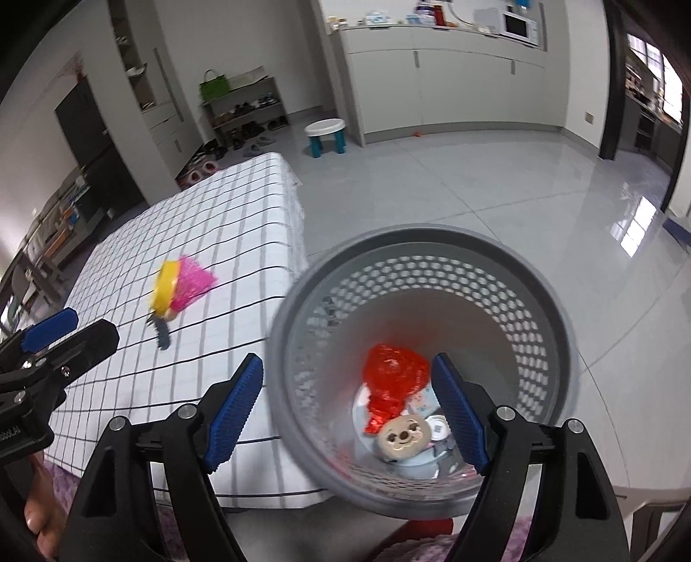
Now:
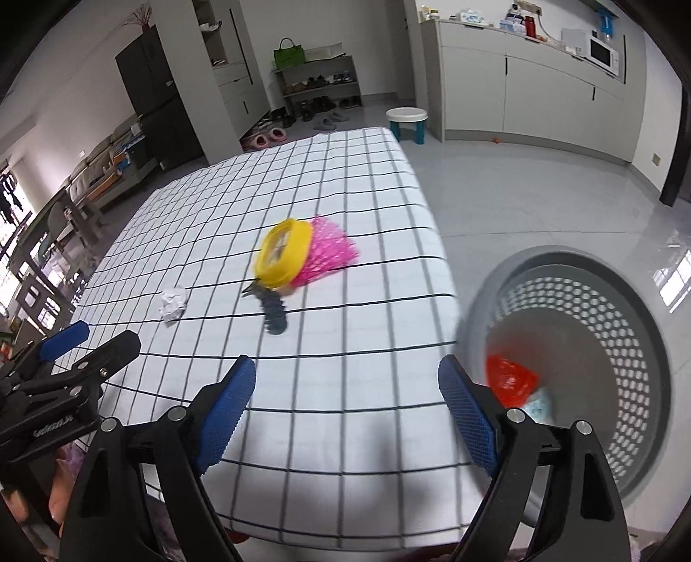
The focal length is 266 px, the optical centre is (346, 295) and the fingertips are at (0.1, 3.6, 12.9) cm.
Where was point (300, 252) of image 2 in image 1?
[169, 288]
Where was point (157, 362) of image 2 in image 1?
[100, 386]
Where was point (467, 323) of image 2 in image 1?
[274, 318]
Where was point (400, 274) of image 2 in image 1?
[244, 287]
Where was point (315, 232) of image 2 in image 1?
[183, 269]
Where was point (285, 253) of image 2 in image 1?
[158, 291]
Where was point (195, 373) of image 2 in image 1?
[121, 388]
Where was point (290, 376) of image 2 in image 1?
[170, 378]
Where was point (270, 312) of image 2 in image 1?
[161, 335]
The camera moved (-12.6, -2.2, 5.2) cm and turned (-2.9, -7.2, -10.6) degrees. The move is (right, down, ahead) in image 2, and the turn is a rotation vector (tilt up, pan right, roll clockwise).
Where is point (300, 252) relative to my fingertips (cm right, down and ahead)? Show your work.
In image 1: (169, 288)
Lens distortion: too large to triangulate
Estimated depth: about 23.4 cm
Right of the camera: about -4.2 cm
Down from the camera: about -3.8 cm
Offset = (right, down, depth) - fingertips = (-4.2, -3.8, 23.4) - (0.1, 3.6, 12.9) = (-4.3, -7.4, 10.5) cm
Is that point where the fingertips would close? no
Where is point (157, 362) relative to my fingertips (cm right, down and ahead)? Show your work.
In image 1: (100, 386)
Lens distortion: too large to triangulate
Estimated depth: about 23.3 cm
Right of the camera: about -21.0 cm
Down from the camera: about 7.4 cm
Offset = (right, down, depth) - fingertips = (-21.0, 7.4, 23.3) - (0.1, 3.6, 12.9) = (-21.1, 3.8, 10.4) cm
Is that point where the fingertips would close? no
